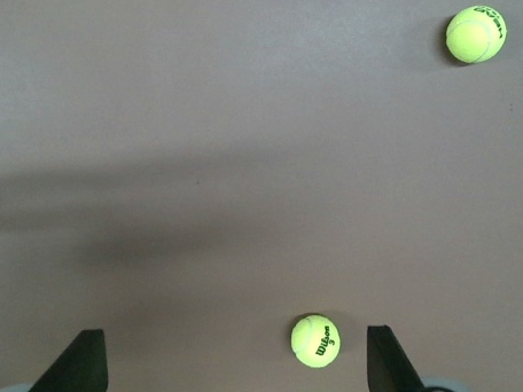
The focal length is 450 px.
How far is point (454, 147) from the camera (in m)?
0.602
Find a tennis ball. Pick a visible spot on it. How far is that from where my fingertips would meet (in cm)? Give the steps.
Where the fingertips would meet: at (237, 334), depth ≈ 16.4 cm
Tennis ball: at (476, 30), depth ≈ 51.9 cm
Ahead = object depth − fingertip depth = 51.9 − 16.4 = 35.5 cm
Right of the fingertips ≈ 25.8 cm
Down from the fingertips ≈ -22.7 cm
Straight-line distance = √(ahead² + right² + down²) = √(35.5² + 25.8² + (-22.7)²) = 49.4 cm
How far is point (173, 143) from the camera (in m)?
0.605
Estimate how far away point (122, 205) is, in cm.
62.2
